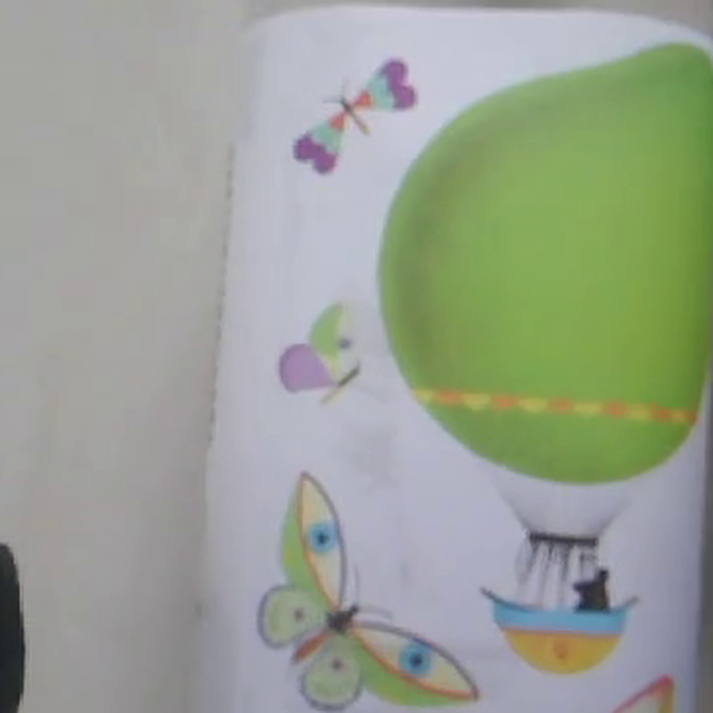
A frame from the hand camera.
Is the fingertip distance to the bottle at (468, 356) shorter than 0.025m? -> no
